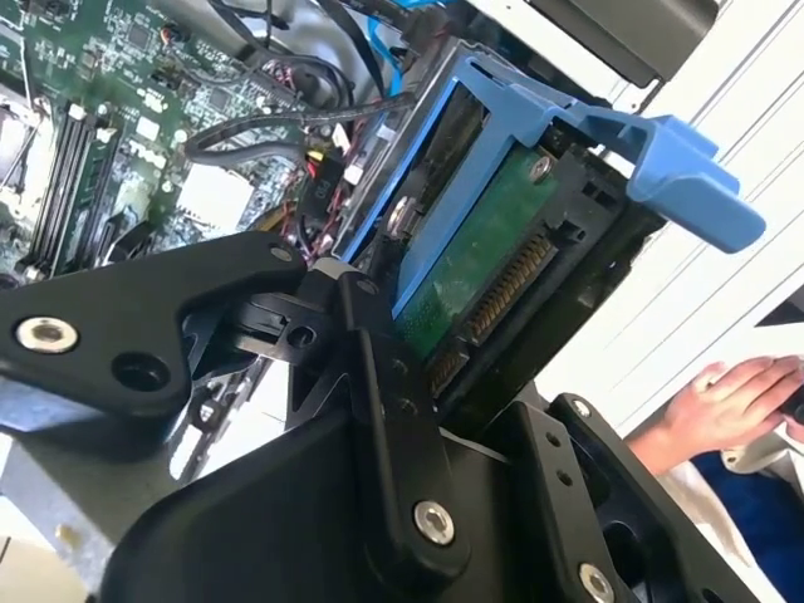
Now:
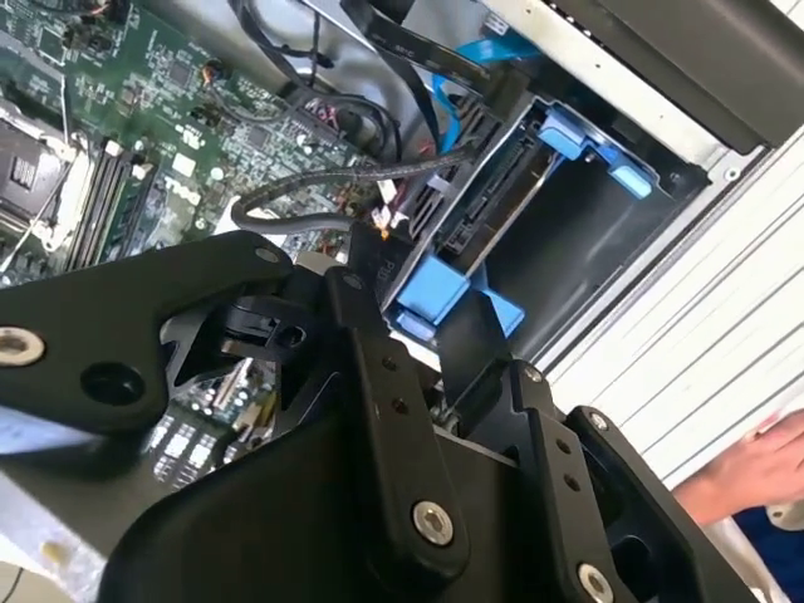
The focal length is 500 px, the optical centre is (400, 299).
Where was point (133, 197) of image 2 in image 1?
[99, 161]
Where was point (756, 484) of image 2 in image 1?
[709, 430]
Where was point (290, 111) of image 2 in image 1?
[249, 73]
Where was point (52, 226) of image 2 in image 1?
[19, 192]
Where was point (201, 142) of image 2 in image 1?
[164, 105]
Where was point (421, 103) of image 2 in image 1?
[363, 54]
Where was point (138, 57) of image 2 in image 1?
[97, 20]
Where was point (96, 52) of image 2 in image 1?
[54, 15]
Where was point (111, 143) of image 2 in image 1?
[74, 107]
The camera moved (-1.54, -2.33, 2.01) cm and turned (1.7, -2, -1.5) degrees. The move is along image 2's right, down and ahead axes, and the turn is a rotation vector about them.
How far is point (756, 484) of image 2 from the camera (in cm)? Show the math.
In image 1: (709, 430)
Lens distortion: small
Without the rotation = (709, 430) rotated by (-1.7, 2, 1.5) degrees = (733, 458)
Parallax in y = 458 - 484 = -26 px
Pixels from centre = 458 - 299 = 159 px
Depth = (focal length × move down - pixels from centre × move ahead) / parallax = (500 × (-2.33) - 159 × 2.01) / (-26) = (-1165 - 319.59) / (-26) = -1484.59 / (-26) = 57.1 cm
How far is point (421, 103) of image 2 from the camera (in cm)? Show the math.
In image 1: (363, 54)
Lens distortion: small
Without the rotation = (363, 54) rotated by (-1.7, 2, 1.5) degrees = (387, 72)
Parallax in x = 387 - 421 = -34 px
Pixels from centre = 387 - 400 = -13 px
Depth = (focal length × move right - pixels from centre × move ahead) / parallax = (500 × (-1.54) - (-13) × 2.01) / (-34) = (-770 - (-26.13)) / (-34) = -743.87 / (-34) = 21.9 cm
